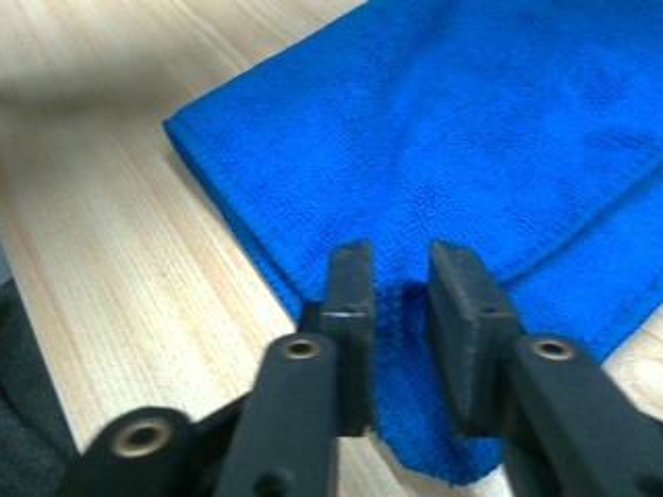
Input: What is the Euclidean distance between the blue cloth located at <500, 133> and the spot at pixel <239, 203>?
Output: 9.1 centimeters
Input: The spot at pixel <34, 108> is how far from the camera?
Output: 20.8 centimeters
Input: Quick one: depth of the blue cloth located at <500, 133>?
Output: 15.1 centimeters
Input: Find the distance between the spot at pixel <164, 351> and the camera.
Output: 13.9 centimeters
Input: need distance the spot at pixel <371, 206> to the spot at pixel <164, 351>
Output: 7.6 centimeters
